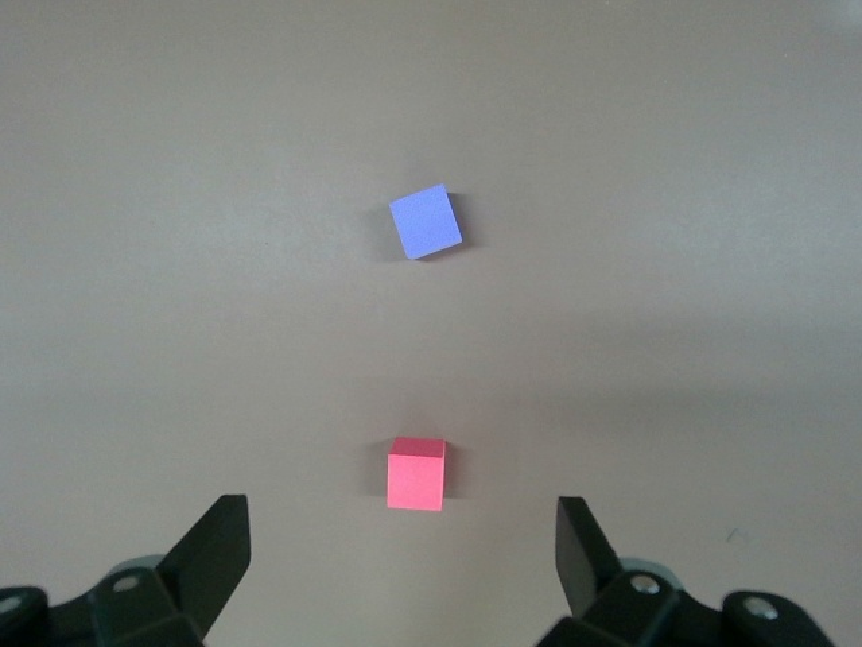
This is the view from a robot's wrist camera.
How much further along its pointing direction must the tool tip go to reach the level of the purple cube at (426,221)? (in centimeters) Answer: 39.0
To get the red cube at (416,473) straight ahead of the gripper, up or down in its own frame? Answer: down
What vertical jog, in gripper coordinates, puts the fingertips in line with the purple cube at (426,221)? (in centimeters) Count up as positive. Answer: 14.0
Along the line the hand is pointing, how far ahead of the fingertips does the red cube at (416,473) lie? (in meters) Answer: 0.401
